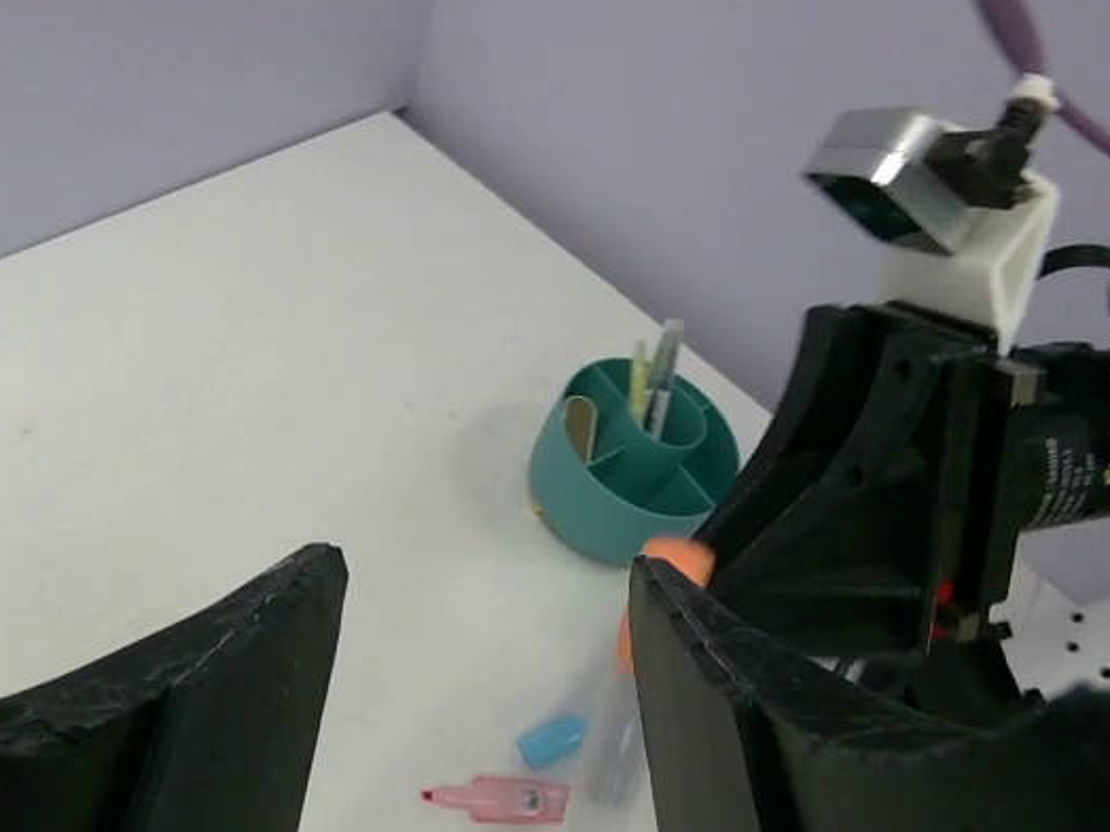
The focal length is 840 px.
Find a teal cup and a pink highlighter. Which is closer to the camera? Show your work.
Teal cup: pixel (638, 490), depth ≈ 62.9 cm
Pink highlighter: pixel (494, 799), depth ≈ 51.7 cm
Compare the depths: 51.7 < 62.9
Answer: pink highlighter
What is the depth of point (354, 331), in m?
0.710
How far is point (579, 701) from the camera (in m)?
0.585
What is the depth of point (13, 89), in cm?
55.8
